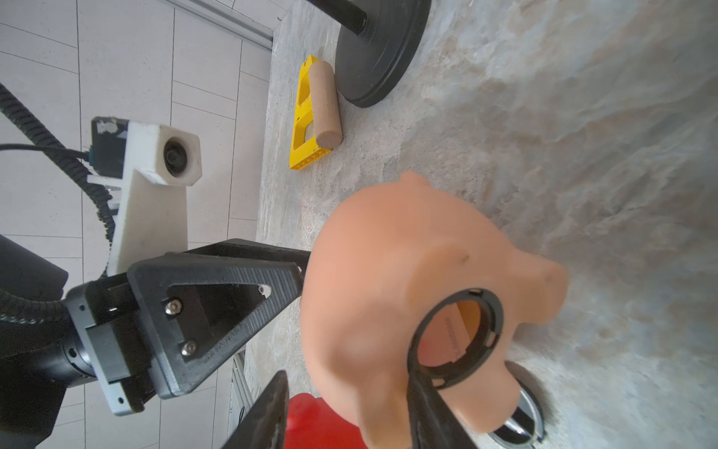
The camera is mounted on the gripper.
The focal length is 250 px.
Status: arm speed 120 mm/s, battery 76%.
Estimate how far point (95, 433) lies from the wooden cylinder near (324, 104) in the physical scene. Use centimeters.

82.1 cm.

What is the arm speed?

120 mm/s

What is the distance between the camera and the wooden cylinder near (324, 104) (centimeters)?

28.2 cm.

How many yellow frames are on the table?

There is one yellow frame on the table.

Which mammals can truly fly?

Bats are the only mammals capable of true flight.

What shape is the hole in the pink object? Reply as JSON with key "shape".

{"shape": "round"}

What depth does the camera see point (95, 433) at (centimeters)?

56.4 cm.

What's the distance to point (539, 173) from the camera position (centimeters)?

13.2 cm.

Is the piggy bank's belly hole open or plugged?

Open, with no plug in

